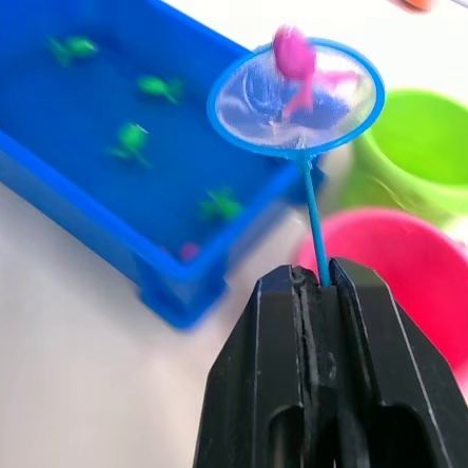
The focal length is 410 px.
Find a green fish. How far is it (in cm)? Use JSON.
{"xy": [152, 84], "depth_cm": 35.5}
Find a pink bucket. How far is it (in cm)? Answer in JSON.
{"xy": [454, 284], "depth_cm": 23.7}
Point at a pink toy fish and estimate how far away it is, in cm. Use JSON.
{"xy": [294, 55], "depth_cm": 18.2}
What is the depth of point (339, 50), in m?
0.20
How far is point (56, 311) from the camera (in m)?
0.27
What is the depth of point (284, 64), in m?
0.18
